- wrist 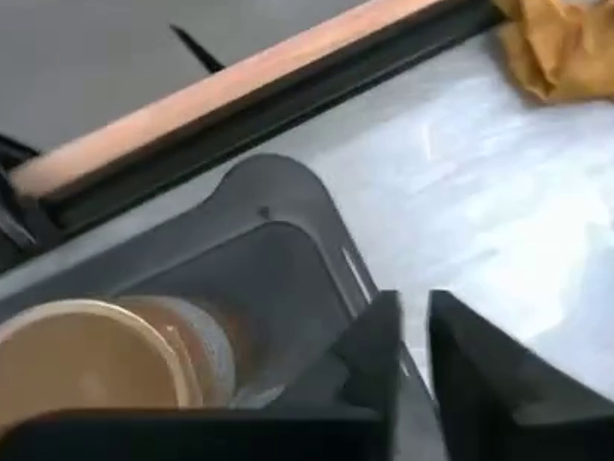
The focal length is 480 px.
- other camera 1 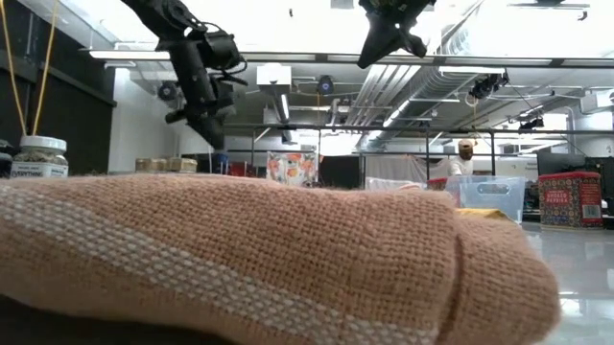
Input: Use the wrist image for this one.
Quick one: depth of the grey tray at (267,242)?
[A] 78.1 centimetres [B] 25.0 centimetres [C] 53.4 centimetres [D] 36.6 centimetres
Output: B
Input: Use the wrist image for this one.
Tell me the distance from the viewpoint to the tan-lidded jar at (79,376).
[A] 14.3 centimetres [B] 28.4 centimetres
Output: A
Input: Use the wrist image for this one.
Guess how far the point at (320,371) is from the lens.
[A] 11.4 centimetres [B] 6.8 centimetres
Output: B
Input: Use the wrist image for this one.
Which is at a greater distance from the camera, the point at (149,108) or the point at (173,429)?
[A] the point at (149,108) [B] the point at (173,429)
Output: A
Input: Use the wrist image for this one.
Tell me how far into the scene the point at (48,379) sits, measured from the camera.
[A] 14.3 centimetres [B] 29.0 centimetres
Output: A
